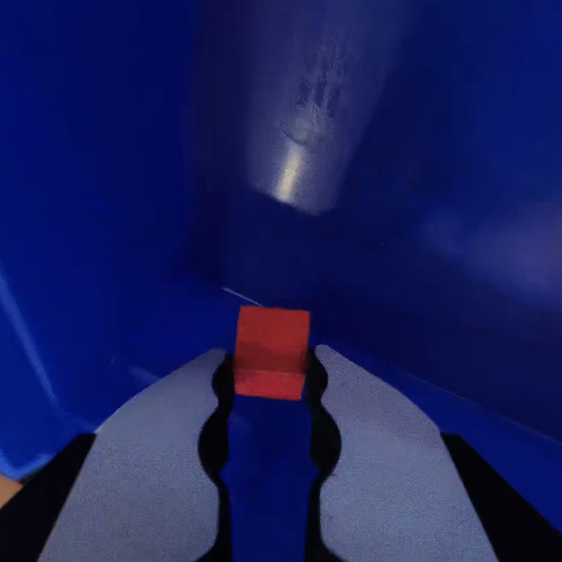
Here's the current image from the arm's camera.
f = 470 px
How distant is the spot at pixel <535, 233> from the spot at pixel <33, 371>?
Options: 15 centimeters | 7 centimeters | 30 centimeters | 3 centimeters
15 centimeters
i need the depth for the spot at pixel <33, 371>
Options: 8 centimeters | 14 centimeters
14 centimeters
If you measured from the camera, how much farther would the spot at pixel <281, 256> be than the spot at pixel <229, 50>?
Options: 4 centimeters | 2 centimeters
4 centimeters
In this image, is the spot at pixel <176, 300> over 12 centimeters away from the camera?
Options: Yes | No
Yes
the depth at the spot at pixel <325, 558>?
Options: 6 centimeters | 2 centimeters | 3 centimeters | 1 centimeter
6 centimeters
